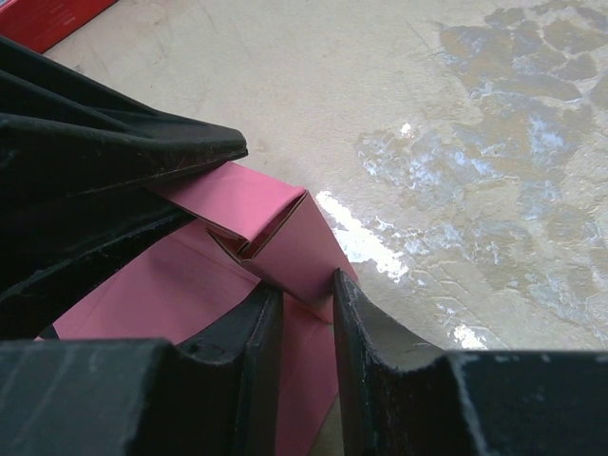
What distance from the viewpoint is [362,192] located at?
0.188m

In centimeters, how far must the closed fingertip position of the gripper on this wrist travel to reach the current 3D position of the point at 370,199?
5.9

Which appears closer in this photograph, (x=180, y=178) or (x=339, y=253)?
(x=180, y=178)

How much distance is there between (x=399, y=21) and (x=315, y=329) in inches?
7.53

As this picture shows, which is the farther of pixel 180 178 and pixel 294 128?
pixel 294 128

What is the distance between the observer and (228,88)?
246 millimetres

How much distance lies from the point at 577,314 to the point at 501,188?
6.0 centimetres

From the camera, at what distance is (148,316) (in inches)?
7.43

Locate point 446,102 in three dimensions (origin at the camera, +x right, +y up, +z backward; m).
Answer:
(0.071, 0.069, -0.195)

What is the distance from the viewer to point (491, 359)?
0.033m

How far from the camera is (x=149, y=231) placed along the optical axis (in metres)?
0.100

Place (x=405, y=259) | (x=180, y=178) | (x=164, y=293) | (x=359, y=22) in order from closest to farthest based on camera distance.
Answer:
1. (x=180, y=178)
2. (x=405, y=259)
3. (x=164, y=293)
4. (x=359, y=22)

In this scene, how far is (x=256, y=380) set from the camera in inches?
2.91

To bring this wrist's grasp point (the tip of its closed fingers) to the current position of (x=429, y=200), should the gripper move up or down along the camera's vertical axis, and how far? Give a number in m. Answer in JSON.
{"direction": "up", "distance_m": 0.033}

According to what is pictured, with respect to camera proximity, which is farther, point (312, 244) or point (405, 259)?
point (405, 259)

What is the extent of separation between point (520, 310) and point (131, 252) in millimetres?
142

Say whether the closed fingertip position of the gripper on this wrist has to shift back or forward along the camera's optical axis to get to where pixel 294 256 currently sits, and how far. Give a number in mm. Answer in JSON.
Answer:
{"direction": "back", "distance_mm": 33}

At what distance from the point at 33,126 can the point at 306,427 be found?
0.136 metres

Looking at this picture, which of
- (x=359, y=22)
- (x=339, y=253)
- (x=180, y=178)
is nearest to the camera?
(x=180, y=178)

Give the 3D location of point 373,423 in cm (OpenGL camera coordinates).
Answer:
(1.0, -3.2, -6.2)

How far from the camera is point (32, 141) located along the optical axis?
6.5cm

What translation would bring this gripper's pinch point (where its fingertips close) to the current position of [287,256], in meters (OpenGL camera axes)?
(-0.006, 0.011, 0.036)

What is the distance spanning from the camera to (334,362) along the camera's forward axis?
15.7 cm

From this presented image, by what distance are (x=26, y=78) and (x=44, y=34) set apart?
305 millimetres

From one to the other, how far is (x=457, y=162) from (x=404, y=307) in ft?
0.246

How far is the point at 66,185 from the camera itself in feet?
0.240

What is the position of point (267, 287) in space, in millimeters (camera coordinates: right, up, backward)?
(-14, -17, -121)
